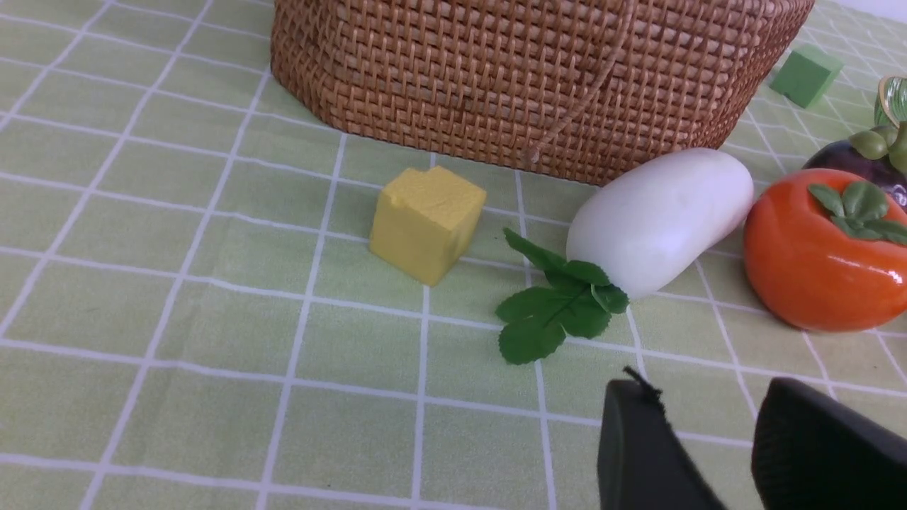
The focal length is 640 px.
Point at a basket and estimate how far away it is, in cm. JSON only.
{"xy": [562, 89], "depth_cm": 30.6}
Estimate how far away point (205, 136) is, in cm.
30.6
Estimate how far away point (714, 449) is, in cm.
26.3
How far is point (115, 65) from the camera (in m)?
0.325
